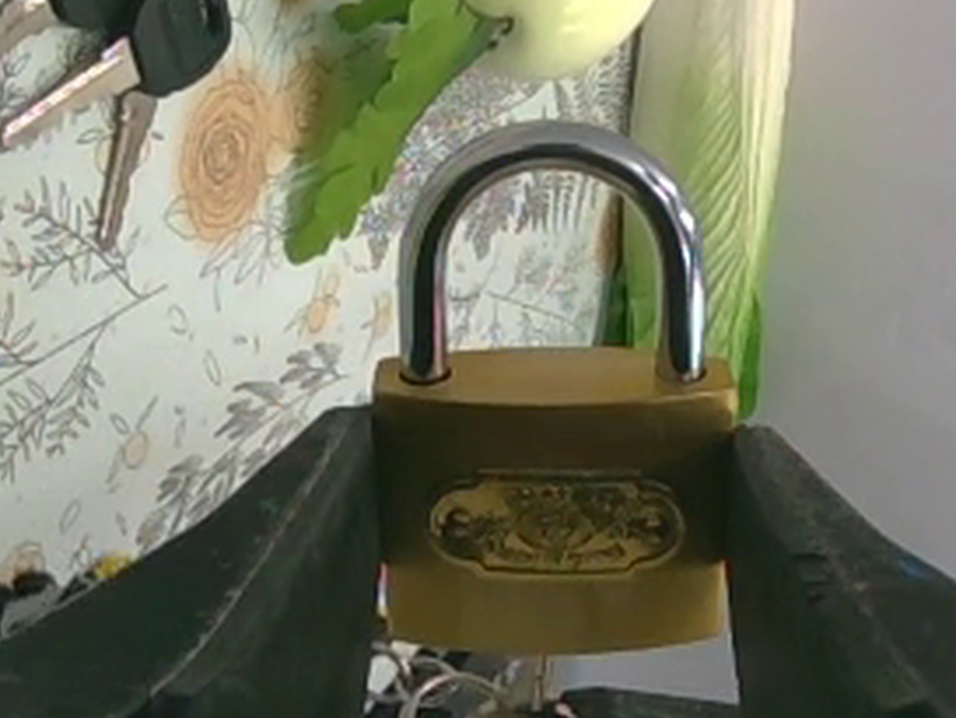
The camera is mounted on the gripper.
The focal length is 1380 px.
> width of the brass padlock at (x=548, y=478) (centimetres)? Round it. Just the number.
4
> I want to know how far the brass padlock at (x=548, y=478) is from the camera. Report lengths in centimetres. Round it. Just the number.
14
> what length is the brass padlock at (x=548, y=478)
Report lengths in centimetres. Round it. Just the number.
6
